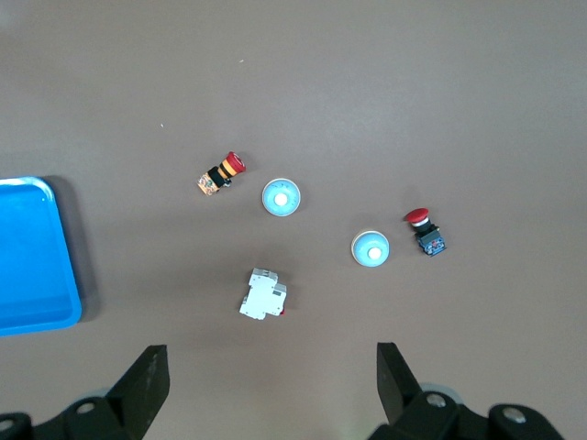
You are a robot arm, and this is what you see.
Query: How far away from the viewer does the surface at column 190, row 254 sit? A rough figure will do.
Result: I'd say 62cm.
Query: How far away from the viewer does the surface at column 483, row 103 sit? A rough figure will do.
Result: I'd say 58cm.
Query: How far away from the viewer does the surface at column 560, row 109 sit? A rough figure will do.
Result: I'd say 58cm.
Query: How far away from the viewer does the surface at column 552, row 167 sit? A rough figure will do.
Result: I'd say 60cm.
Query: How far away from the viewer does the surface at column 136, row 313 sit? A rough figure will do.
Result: I'd say 64cm.
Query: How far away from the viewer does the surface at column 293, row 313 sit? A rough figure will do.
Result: I'd say 64cm.
